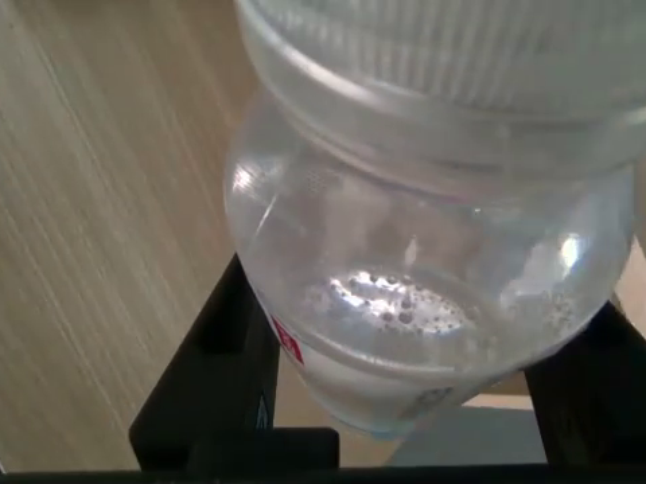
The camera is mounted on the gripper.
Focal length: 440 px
Query: Estimate the camera's range to the spot at pixel (49, 402). (in millimeters) Roughly is fine.
Result: About 303 millimeters
Query: Between the spot at pixel (85, 112) and the spot at pixel (226, 32), which is nearer the lens?
Result: The spot at pixel (85, 112)
Query: distance from camera to the spot at pixel (96, 417)? (in millimeters) Roughly is fine.
Result: About 316 millimeters
Query: depth of the spot at pixel (119, 284)
(in millimeters) Roughly is fine.
Result: About 344 millimeters
Query: What distance separates the spot at pixel (18, 79) from the camera? (in millimeters) Roughly is fine.
Result: About 336 millimeters
Query: How far away from the viewer does the spot at pixel (119, 347) sit? (in millimeters) Roughly is fine.
Result: About 334 millimeters
